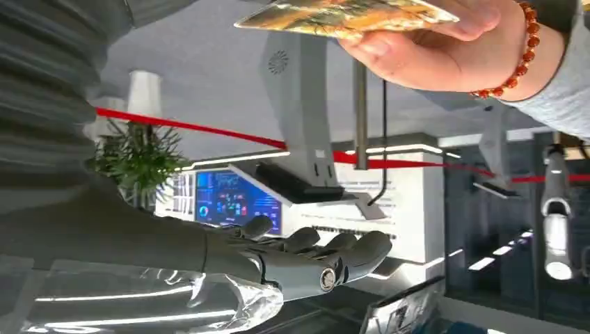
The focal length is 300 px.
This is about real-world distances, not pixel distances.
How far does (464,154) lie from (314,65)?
16.954 feet

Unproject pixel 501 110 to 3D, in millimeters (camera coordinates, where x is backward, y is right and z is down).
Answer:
(-3015, 2078, -595)

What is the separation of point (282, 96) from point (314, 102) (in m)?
0.119

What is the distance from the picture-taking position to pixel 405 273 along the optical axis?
4779 millimetres

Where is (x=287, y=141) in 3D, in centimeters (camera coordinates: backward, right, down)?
(-109.1, -2.9, -10.0)

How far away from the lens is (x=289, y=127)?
1093mm

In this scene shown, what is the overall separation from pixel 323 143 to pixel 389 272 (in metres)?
4.439

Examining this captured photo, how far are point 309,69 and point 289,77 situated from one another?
8.1 cm

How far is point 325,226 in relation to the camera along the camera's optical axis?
5568mm

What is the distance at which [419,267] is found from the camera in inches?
184.69

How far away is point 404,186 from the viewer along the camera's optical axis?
16.538 feet

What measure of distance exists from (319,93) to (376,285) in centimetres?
464.7

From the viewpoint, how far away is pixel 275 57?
1138mm

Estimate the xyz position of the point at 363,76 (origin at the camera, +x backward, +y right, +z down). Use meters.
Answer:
(-1.396, 0.315, -0.429)

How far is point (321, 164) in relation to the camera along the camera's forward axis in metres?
1.104

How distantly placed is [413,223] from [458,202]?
108.6cm

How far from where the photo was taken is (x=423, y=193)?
4848mm

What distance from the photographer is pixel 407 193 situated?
16.401ft
